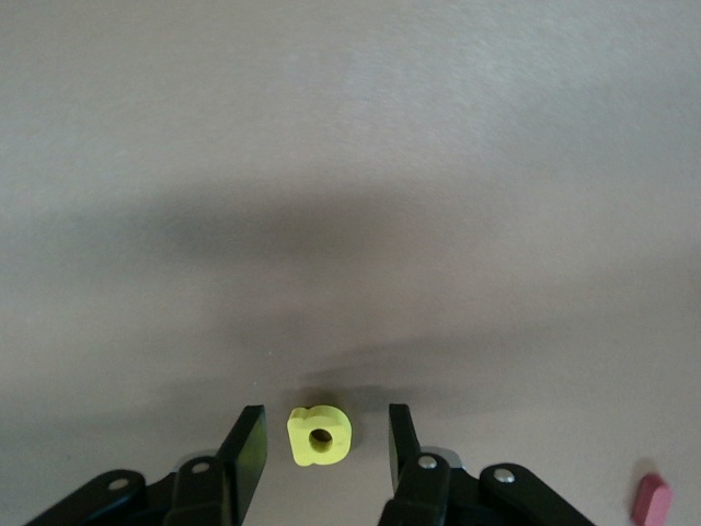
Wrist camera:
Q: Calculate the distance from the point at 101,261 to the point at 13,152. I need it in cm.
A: 4.8 centimeters
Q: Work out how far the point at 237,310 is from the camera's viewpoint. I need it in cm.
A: 16.9 centimeters
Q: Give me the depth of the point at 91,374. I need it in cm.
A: 17.8 centimeters
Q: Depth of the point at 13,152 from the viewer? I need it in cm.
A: 15.3 centimeters
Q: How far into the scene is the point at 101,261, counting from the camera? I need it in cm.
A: 16.4 centimeters
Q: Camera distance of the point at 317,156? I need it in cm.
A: 15.2 centimeters
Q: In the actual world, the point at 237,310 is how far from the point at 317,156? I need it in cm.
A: 6.8 centimeters
